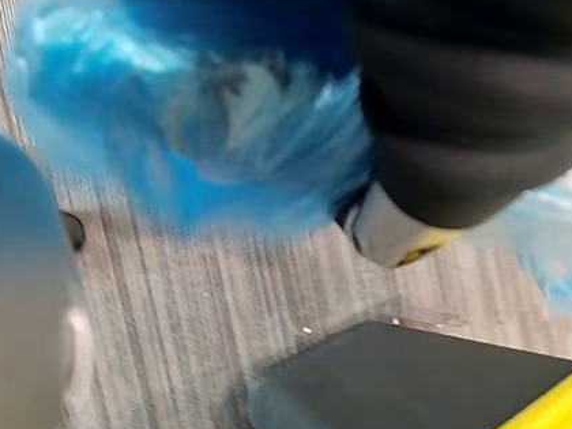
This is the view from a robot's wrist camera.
Would the bag at (217, 134) be farther from the viewpoint than the spot at pixel (283, 309)? True or false? -> false
If I'm looking through this camera, how far away is the spot at pixel (187, 285)? No need to be exact. -> approx. 57 centimeters
Give me the depth of the spot at pixel (495, 304). No need to be exact. -> approx. 80 centimeters
Range to the spot at pixel (538, 428)? No need to be exact. -> approx. 27 centimeters
What distance separates the spot at pixel (305, 207) from the bag at (217, 134)? No need to be exact. -> approx. 3 centimeters
What's the difference between how far the spot at pixel (268, 311) is and how far the spot at pixel (505, 188) is from the camera? No need to be exact. -> approx. 55 centimeters
